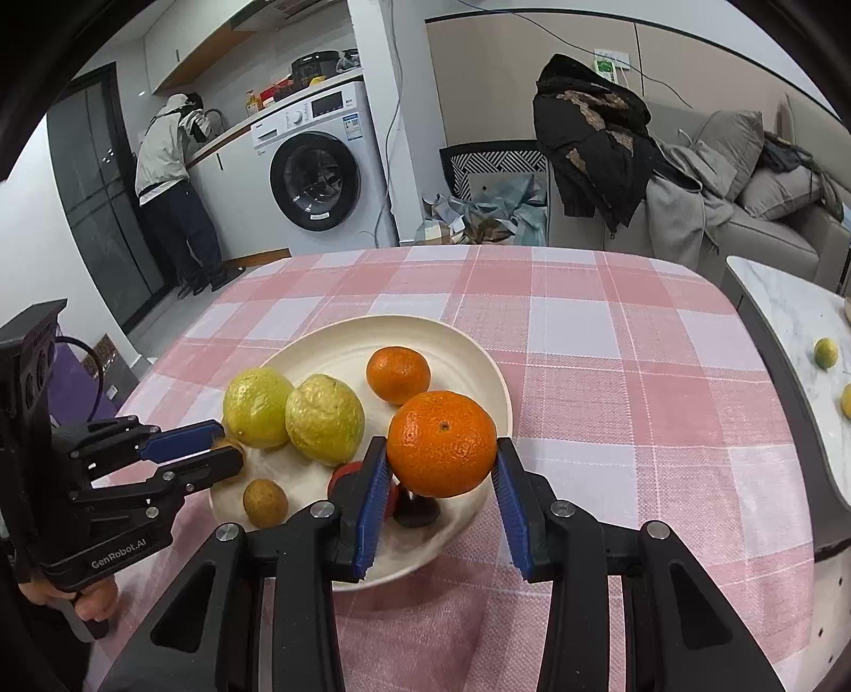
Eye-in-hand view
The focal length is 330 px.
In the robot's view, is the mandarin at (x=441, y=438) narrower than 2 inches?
yes
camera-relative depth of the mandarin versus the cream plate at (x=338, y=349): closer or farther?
closer
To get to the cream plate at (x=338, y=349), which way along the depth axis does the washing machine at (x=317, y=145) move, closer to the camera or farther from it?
closer
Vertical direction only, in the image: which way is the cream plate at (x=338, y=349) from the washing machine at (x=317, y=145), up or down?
down
